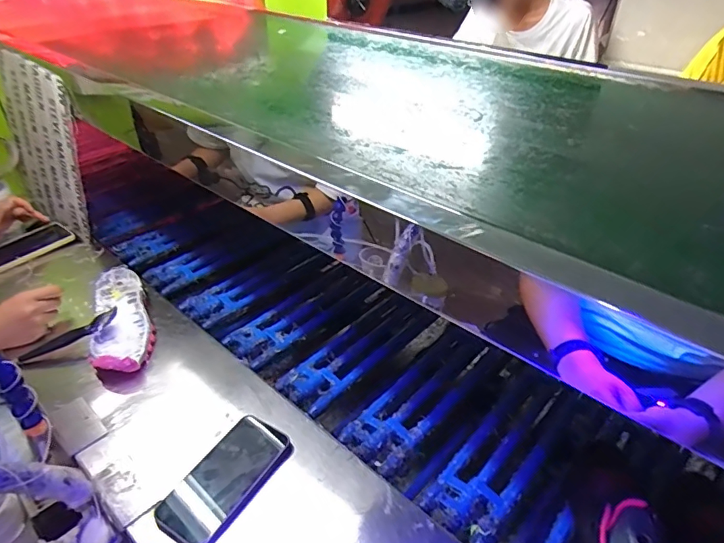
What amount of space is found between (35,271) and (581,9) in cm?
174.3

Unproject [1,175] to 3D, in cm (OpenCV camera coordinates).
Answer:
(-91.2, -24.2, 121.7)

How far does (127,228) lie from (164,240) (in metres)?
0.161

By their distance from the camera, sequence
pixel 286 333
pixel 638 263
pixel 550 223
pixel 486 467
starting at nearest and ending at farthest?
pixel 638 263 → pixel 550 223 → pixel 486 467 → pixel 286 333

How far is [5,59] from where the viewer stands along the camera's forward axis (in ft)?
3.768

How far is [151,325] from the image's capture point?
82.3 centimetres

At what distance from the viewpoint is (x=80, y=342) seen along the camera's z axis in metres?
0.774

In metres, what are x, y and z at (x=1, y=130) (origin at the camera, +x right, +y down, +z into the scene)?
(-0.923, -0.361, 1.231)

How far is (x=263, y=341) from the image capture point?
0.862 meters

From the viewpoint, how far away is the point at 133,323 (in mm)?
814

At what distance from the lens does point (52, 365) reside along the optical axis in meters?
0.782

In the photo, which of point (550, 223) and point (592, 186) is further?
point (592, 186)

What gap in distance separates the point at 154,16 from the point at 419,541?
1.755 m

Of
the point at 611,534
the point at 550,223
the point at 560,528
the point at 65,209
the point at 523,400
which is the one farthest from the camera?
the point at 65,209

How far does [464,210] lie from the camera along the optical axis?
460 millimetres

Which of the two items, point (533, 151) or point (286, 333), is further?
point (286, 333)

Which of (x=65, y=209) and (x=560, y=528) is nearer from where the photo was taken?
(x=560, y=528)

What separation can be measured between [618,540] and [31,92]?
1321 mm

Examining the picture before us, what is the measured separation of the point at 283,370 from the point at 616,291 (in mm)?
595

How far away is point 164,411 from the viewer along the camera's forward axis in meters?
0.679

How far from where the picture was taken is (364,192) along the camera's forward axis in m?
0.461

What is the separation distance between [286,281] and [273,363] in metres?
0.221

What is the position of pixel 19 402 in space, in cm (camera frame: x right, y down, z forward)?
(-45.1, 17.3, 63.3)
